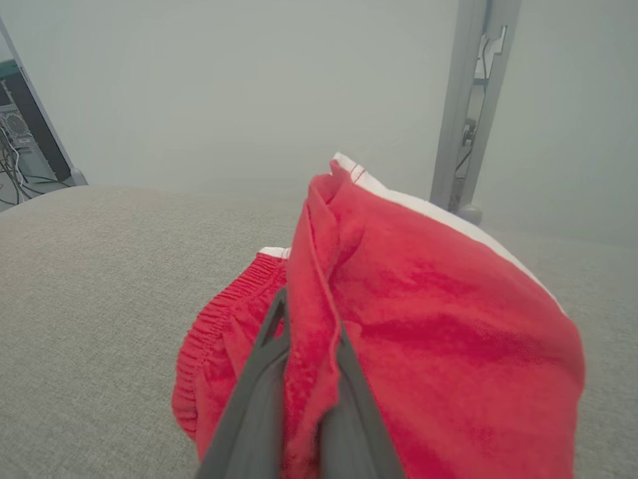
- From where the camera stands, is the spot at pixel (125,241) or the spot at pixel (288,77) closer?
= spot at pixel (125,241)
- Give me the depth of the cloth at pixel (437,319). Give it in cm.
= 12.5
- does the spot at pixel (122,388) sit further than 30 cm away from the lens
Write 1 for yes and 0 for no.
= 0
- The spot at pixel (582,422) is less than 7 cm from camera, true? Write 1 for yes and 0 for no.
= 0
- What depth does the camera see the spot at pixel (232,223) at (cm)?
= 32.8
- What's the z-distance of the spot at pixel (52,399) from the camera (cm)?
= 16.6
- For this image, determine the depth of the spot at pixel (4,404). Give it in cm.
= 16.4
